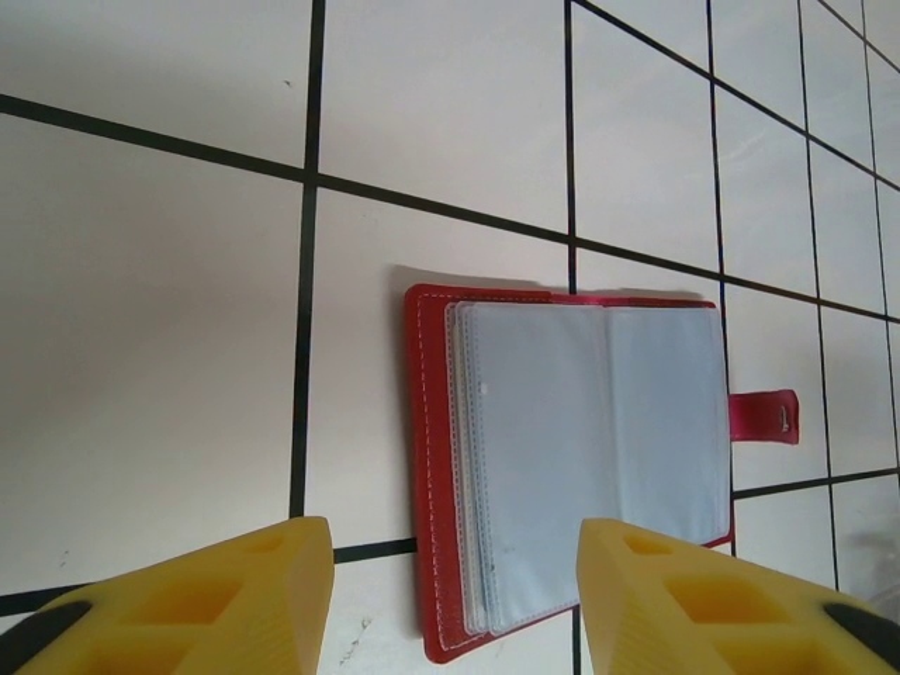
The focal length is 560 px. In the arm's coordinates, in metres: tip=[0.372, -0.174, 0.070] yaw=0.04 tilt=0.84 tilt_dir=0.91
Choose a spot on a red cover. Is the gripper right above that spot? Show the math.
Red cover: at (447, 640)
Spot straight below the gripper: (317, 501)
Error right in the picture ≈ 0.037 m
Error up in the picture ≈ -0.040 m
Picture right, in the arm's axes = (cos(yaw), sin(yaw)) = (cos(0.04), sin(0.04)) = (0.999, 0.040)
Picture up, in the arm's axes = (-sin(yaw), cos(yaw)) = (-0.040, 0.999)
Move = error right × picture right + error up × picture up = 0.037 × (0.999, 0.040) + (-0.040) × (-0.040, 0.999) = (0.039, -0.038) m
New position = tip + move = (0.372, -0.174) + (0.039, -0.038) = (0.411, -0.212) m
Length of the move = √(0.039² + (-0.038)²) = 0.054 m
Lined up (within 0.02 m)? 0.054 ≥ 0.02, so no
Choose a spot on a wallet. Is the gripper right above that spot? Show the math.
Wallet: at (567, 408)
Spot straight below the gripper: (317, 501)
Error right in the picture ≈ 0.081 m
Error up in the picture ≈ 0.025 m
Picture right, in the arm's axes = (cos(yaw), sin(yaw)) = (cos(0.04), sin(0.04)) = (0.999, 0.040)
Picture up, in the arm's axes = (-sin(yaw), cos(yaw)) = (-0.040, 0.999)
Move = error right × picture right + error up × picture up = 0.081 × (0.999, 0.040) + 0.025 × (-0.040, 0.999) = (0.080, 0.028) m
New position = tip + move = (0.372, -0.174) + (0.080, 0.028) = (0.452, -0.146) m
Length of the move = √(0.080² + 0.028²) = 0.085 m
Lined up (within 0.02 m)? 0.085 ≥ 0.02, so no
